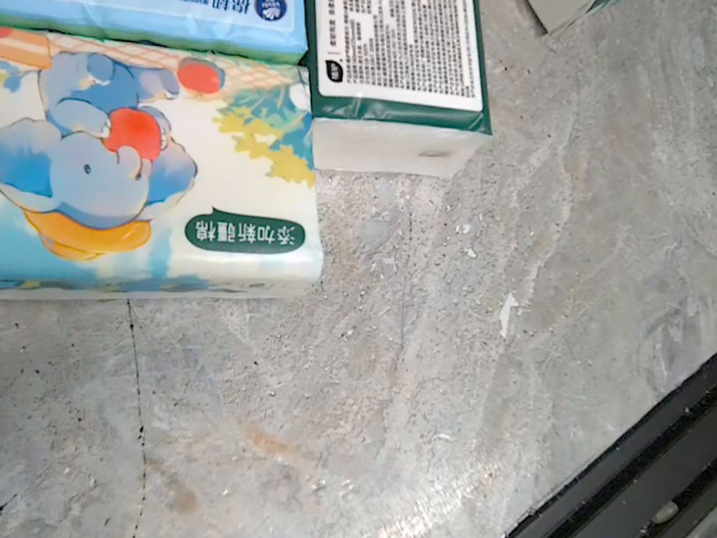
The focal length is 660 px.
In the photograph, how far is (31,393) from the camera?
263 millimetres

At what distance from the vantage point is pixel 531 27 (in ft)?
1.302

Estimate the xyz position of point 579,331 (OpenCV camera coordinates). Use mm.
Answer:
(119, 31, 368)

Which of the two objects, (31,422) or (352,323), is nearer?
(31,422)

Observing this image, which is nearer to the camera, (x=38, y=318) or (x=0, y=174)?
(x=0, y=174)

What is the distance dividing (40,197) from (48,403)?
8.7 centimetres

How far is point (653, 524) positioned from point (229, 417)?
23.7 cm

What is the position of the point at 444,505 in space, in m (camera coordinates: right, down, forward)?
(0.040, 0.105, 0.320)

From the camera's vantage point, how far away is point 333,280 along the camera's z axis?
320 millimetres

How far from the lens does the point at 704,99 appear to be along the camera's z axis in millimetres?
438

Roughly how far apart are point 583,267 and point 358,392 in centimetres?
15.0

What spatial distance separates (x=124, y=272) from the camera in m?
0.233

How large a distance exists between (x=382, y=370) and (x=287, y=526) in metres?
0.080

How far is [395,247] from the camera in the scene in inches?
13.21

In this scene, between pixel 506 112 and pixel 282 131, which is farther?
pixel 506 112

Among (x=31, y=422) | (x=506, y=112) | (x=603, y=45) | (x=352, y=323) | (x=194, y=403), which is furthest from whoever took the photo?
(x=603, y=45)

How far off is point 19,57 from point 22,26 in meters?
0.017

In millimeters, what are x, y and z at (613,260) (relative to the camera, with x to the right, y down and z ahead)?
(144, -5, 386)

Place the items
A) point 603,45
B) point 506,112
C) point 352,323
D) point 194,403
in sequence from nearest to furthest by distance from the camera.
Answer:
point 194,403 → point 352,323 → point 506,112 → point 603,45

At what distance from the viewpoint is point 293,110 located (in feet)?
0.871

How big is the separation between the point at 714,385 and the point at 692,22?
22.2 cm

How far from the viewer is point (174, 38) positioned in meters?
0.260

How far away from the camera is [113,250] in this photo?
0.231 metres
